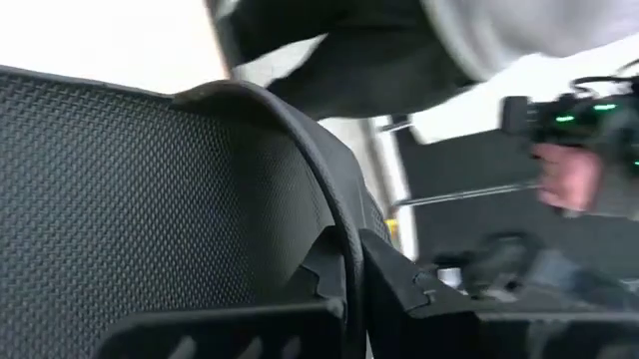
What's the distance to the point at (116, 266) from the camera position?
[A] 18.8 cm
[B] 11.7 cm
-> B
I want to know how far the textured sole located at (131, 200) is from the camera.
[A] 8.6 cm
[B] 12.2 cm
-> B
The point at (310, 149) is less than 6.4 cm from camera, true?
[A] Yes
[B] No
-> B
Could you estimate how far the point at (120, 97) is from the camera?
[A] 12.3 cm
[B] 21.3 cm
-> A
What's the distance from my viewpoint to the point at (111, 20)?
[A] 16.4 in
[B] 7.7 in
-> B
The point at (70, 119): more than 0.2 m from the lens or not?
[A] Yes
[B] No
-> B
